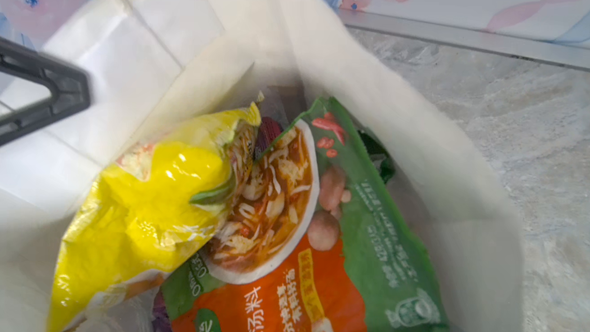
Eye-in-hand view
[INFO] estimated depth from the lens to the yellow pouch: 125 millimeters.
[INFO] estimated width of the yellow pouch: 56 millimeters.
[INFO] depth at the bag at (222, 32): 163 millimeters.
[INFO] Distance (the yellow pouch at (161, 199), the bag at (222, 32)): 93 millimeters.
